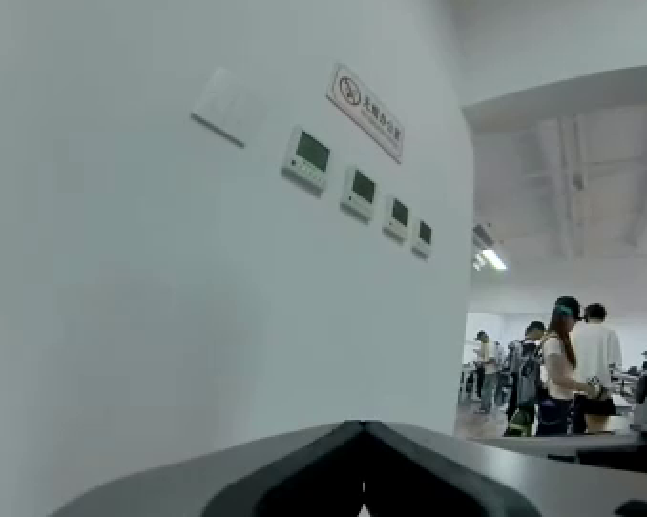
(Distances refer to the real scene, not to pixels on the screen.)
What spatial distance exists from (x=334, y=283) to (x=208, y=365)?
0.255 metres

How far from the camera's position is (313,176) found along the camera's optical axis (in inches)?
19.44

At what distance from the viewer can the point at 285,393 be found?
1.393 feet

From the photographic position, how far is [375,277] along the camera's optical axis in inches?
23.50

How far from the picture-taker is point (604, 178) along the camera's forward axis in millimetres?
2525

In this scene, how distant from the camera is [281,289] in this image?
1.437ft

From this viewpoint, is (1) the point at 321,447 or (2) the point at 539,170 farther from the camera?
(2) the point at 539,170

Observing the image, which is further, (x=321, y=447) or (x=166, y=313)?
(x=166, y=313)

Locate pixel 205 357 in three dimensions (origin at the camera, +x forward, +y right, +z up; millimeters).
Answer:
(349, -154, -125)

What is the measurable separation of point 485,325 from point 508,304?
24.60 inches

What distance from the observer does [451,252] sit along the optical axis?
87.7cm

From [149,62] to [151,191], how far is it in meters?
0.177

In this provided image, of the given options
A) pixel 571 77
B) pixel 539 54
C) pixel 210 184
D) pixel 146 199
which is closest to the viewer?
pixel 146 199

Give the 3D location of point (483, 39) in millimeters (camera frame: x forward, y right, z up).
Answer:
(1082, 730, 1076)

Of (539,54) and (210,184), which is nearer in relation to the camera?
(210,184)

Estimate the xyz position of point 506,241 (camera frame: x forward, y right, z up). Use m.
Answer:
(4.573, 3.272, 0.358)

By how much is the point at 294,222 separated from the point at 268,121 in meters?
0.167

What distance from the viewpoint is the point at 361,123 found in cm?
59.6

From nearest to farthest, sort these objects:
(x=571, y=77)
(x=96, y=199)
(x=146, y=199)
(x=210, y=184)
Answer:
1. (x=96, y=199)
2. (x=146, y=199)
3. (x=210, y=184)
4. (x=571, y=77)

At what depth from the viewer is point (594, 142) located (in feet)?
7.216

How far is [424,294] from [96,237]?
70.6 cm

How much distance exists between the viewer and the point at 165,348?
0.317 meters

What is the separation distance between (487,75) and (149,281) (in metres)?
1.414
